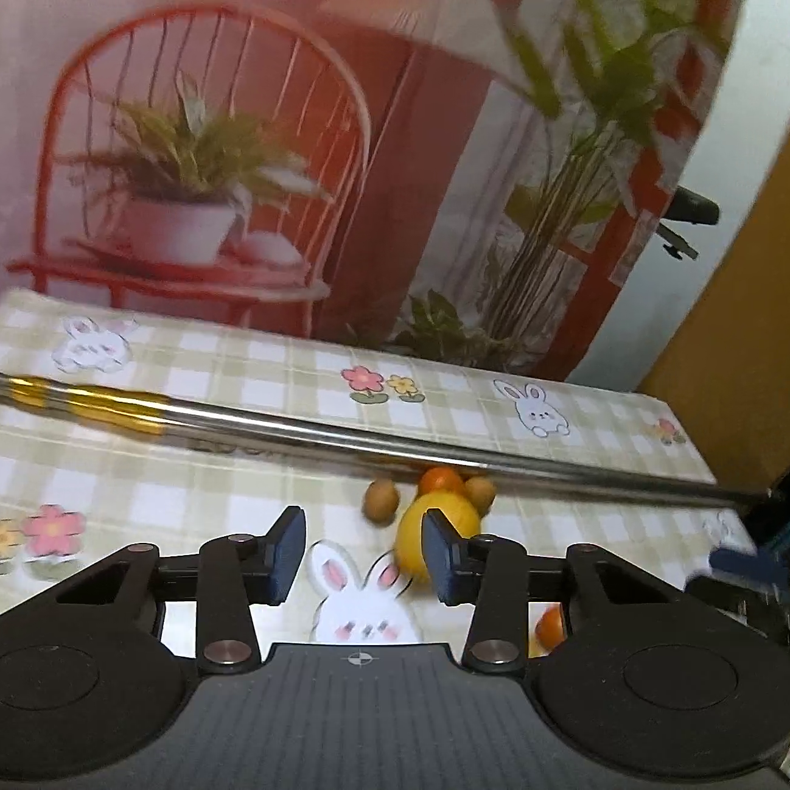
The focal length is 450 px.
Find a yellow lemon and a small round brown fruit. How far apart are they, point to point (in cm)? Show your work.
Yellow lemon: at (408, 541), depth ≈ 27.4 cm
Small round brown fruit: at (381, 499), depth ≈ 31.4 cm
Gap in the image plane ≈ 2.4 cm
Depth gap = 31.4 − 27.4 = 4.0 cm
Straight-line distance = √(gap in the image plane² + depth gap²) = √(2.4² + 4.0²) = 4.7 cm
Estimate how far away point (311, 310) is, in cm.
64.7
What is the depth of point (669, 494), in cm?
41.8
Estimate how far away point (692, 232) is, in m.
0.807
